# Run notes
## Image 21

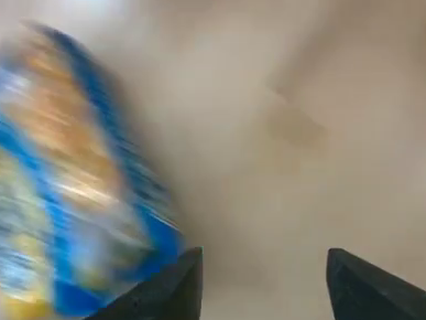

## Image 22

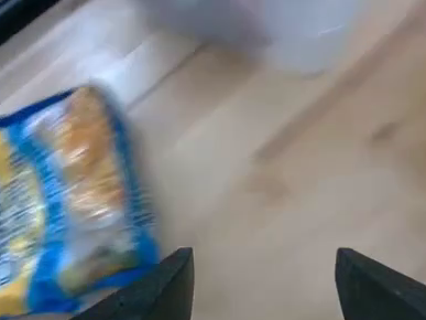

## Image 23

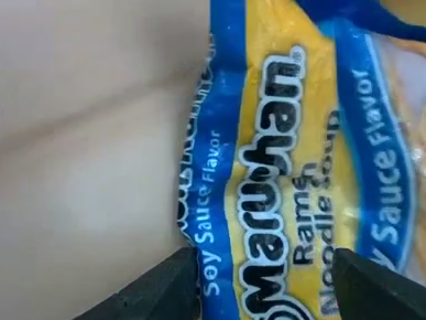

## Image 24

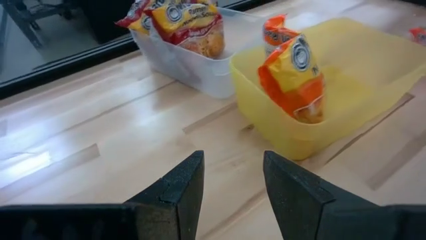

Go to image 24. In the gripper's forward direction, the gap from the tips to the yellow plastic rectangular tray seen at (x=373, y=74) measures 0.187 metres.
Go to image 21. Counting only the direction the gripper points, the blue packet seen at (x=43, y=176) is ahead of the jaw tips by 0.072 metres.
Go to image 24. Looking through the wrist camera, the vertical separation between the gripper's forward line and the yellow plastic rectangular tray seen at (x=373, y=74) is 0.019 metres up.
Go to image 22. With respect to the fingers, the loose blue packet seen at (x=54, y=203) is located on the left.
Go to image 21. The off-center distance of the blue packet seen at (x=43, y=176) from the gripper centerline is 0.104 metres left.
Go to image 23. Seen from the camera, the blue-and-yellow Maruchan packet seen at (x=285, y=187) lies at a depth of 0.101 metres.
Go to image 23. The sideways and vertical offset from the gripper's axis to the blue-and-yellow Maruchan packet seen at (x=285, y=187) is 0.005 metres right and 0.024 metres up.
